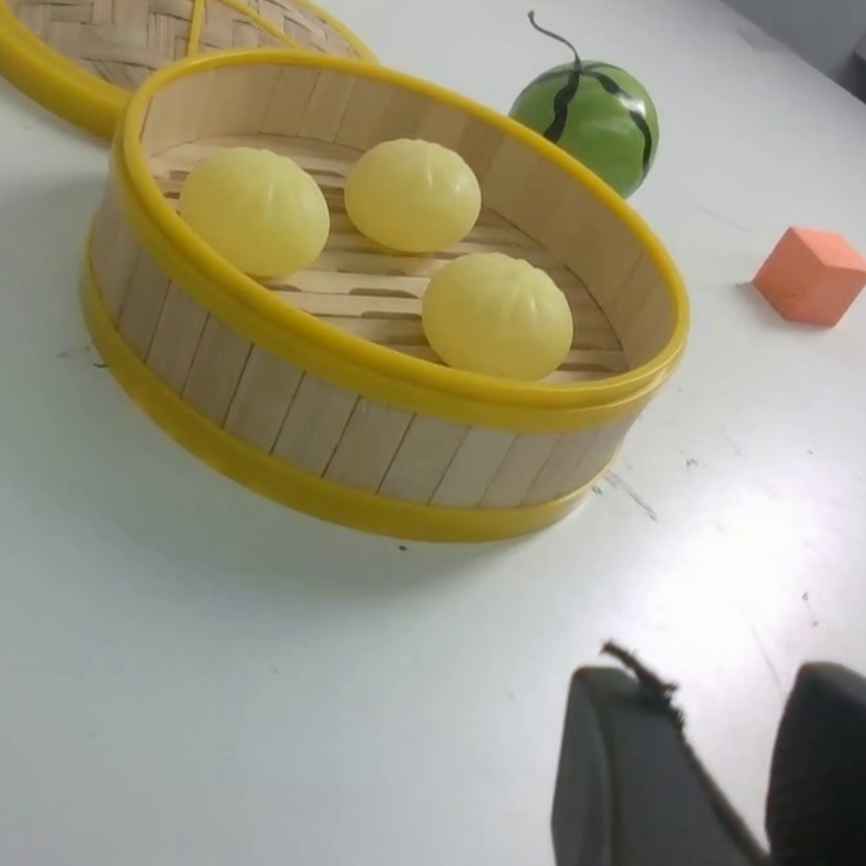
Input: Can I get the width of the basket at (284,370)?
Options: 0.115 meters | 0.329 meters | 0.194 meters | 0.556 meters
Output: 0.194 meters
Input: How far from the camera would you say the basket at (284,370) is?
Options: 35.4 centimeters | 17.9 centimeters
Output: 35.4 centimeters
